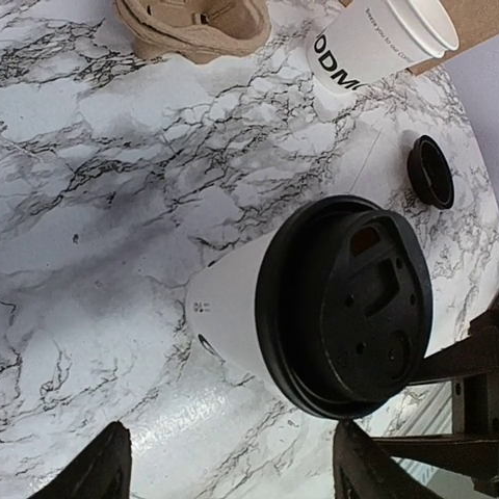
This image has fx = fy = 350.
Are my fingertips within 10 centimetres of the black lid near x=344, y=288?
yes
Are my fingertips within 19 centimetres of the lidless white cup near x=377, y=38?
no
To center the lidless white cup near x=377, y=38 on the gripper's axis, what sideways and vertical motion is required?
right 11.7 centimetres, then up 15.0 centimetres
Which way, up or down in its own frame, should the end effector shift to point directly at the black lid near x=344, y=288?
up
